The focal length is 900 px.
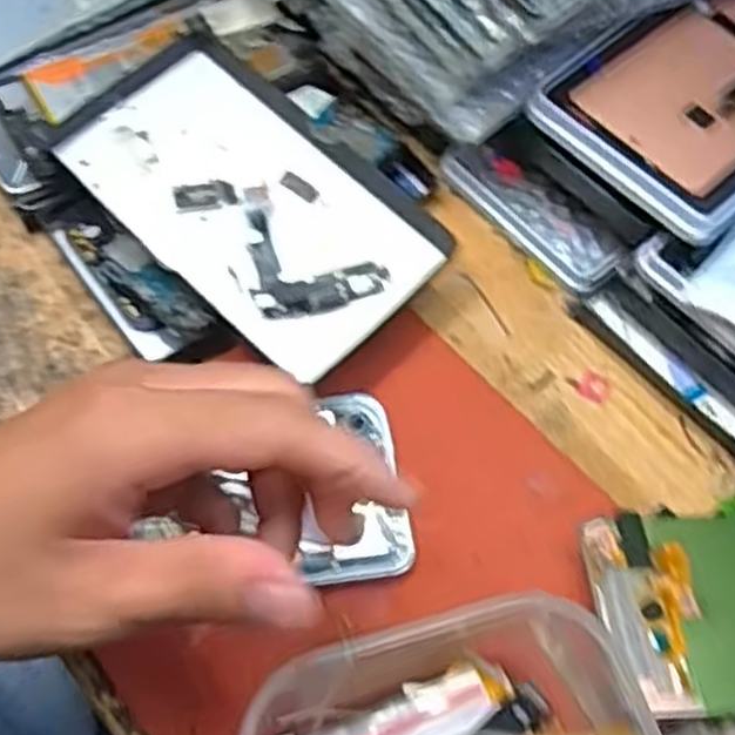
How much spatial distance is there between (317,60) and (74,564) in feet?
1.08

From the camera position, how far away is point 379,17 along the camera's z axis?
414mm

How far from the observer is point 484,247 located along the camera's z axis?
46.5cm

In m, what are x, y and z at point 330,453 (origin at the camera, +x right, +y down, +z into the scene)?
(-0.011, 0.022, 0.247)

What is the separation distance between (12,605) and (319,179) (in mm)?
262

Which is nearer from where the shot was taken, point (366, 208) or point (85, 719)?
point (366, 208)

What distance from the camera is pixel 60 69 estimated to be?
17.64 inches

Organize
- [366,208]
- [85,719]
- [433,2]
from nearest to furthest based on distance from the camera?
[433,2]
[366,208]
[85,719]

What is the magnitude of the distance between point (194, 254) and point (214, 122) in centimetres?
7.8

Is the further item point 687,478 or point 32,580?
point 687,478

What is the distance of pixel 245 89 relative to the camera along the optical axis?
45.0 centimetres

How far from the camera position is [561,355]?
1.459 ft

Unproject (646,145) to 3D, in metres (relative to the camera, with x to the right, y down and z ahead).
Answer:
(0.123, -0.101, 0.410)

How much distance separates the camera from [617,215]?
452 mm

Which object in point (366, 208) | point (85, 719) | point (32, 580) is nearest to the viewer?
point (32, 580)

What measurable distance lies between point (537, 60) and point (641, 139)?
63 mm

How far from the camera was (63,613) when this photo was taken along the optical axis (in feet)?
0.77

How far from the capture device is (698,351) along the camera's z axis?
0.43 meters

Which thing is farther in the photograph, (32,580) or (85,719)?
(85,719)

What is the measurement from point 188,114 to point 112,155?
0.04 metres

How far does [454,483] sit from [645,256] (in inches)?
5.37

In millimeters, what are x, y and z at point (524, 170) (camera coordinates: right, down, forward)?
(78, -101, 460)

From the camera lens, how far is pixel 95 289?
424mm
